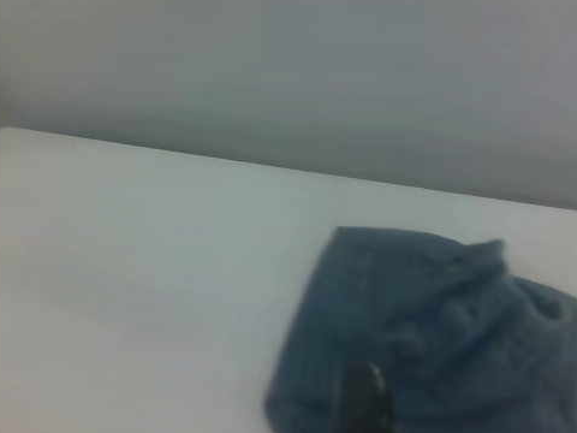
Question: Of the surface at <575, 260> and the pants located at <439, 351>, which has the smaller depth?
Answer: The pants located at <439, 351> sits closer.

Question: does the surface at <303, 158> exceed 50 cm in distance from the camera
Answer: Yes.

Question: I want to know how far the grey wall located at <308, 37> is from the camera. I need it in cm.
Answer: 88.3 cm.

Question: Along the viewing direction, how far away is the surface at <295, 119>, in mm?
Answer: That's 985 mm.

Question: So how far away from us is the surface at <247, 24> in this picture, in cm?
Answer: Around 90.0 cm.

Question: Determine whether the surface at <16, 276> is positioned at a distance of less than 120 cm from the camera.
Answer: Yes.

